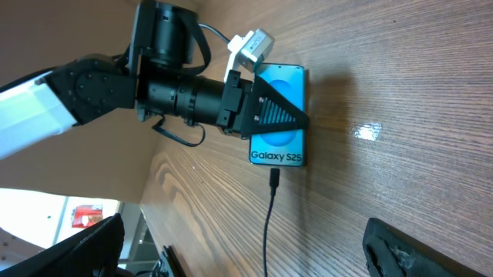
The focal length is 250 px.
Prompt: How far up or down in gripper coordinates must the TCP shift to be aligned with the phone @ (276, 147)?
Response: down: 6.4 centimetres

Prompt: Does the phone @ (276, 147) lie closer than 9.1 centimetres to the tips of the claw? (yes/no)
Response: no

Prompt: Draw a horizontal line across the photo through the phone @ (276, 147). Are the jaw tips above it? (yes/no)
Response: no

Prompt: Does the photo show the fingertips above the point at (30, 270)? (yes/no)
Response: yes

